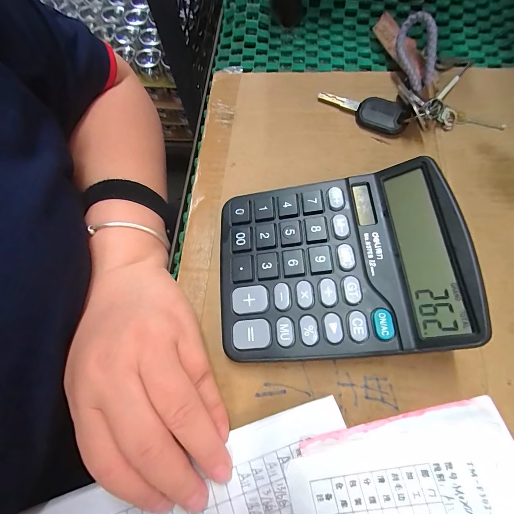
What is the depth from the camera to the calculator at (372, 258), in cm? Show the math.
Edge pixels: (219, 261), (479, 263)
Physical span parallel to the image plane: about 16.4 cm
Span in pixels = sqrt((479 - 219)^2 + (263 - 261)^2) = 260 px
Focal length: about 290 px
Depth = focal length * physical span / span in pixels = 290 * 16.4 / 260 = 18.3 cm
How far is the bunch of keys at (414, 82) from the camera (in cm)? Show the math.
Edge pixels: (407, 18), (503, 129)
Physical span parallel to the image plane: about 12.2 cm
Span in pixels = sqrt((503 - 407)^2 + (129 - 18)^2) = 147 px
Depth = focal length * physical span / span in pixels = 290 * 12.2 / 147 = 24.1 cm
